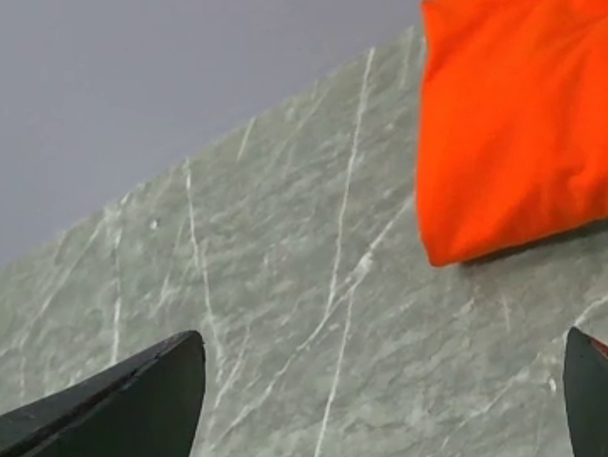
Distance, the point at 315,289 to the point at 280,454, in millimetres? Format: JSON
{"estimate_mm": 131}
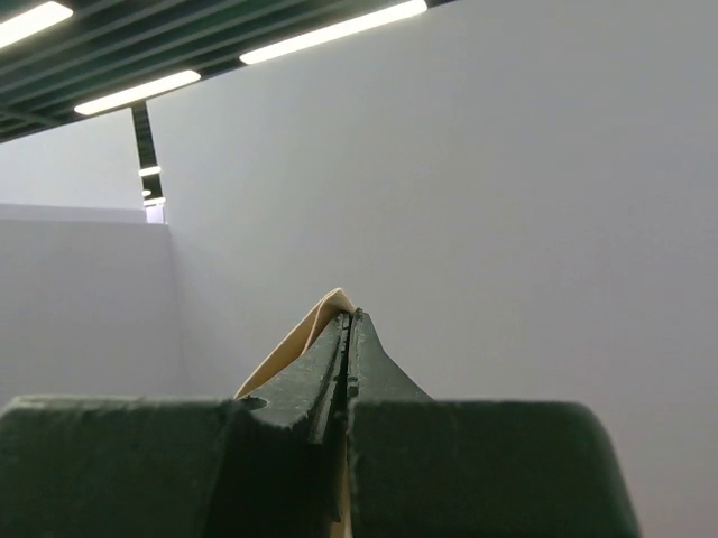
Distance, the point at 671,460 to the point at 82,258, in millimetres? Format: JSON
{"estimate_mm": 1181}
